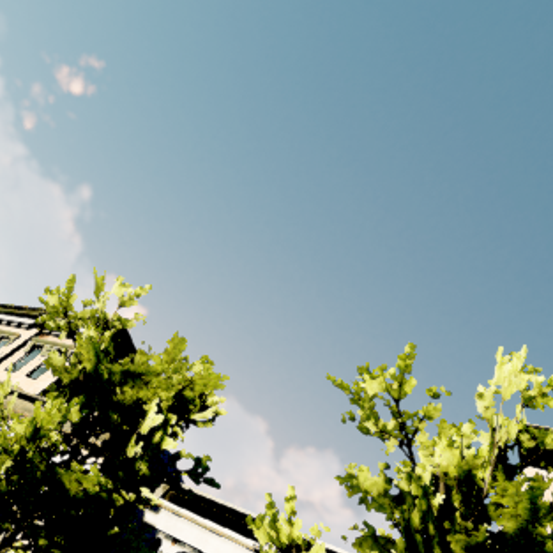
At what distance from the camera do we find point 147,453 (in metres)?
10.2

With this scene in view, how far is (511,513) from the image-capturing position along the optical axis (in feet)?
21.7

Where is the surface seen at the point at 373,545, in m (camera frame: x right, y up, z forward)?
(1.24, -3.67, 7.80)

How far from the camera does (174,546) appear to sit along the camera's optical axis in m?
13.5

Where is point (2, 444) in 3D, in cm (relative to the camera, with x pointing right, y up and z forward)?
(-464, -285, 866)

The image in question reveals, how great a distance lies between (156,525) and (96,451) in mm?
4840

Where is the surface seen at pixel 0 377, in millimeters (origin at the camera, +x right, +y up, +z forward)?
(-11995, -4390, 22436)

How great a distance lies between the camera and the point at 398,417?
8512 millimetres

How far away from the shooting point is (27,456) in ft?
28.8

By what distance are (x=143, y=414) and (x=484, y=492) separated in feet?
19.2

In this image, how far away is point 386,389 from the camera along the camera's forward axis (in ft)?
26.0

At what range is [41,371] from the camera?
22159mm

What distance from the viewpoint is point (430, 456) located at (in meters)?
7.97

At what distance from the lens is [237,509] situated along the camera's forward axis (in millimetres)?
13683

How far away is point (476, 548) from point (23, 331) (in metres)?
24.4
